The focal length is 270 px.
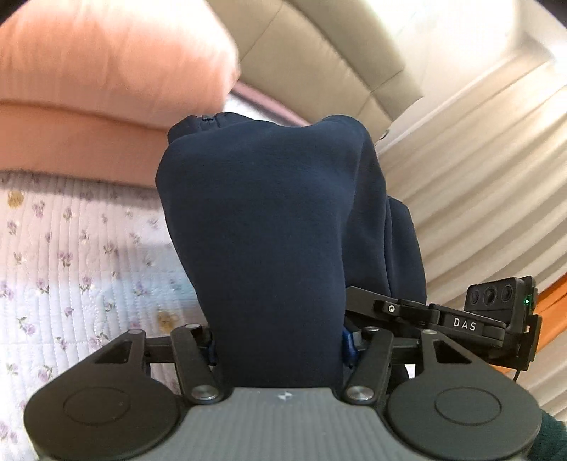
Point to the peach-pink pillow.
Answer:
(106, 60)

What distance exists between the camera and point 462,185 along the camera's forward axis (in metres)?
1.468

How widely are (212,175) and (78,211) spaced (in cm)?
21.4

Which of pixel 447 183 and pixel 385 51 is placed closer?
pixel 385 51

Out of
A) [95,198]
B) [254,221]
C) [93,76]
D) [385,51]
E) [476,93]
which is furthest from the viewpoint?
[476,93]

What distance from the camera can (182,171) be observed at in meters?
0.113

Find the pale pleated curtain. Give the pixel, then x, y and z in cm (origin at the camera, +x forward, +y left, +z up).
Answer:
(471, 184), at (142.2, -123.8, 39.2)

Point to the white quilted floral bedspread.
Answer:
(71, 248)

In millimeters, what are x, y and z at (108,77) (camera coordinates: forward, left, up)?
(161, 163, 151)

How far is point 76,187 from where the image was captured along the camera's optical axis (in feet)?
0.723

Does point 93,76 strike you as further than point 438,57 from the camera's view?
No

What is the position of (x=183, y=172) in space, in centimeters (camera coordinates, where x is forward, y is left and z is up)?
(11.3, 4.8, 3.3)

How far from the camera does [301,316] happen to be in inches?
4.02

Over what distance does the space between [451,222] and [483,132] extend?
721 millimetres

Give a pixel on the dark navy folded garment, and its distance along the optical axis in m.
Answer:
(269, 227), 0.108 m

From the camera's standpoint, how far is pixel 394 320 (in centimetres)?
15.1

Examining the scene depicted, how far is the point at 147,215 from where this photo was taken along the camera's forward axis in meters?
0.287

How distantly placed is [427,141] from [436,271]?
94.6 cm

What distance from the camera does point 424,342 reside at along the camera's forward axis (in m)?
0.081

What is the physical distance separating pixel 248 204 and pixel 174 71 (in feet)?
0.653

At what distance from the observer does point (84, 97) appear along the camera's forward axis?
0.160 meters
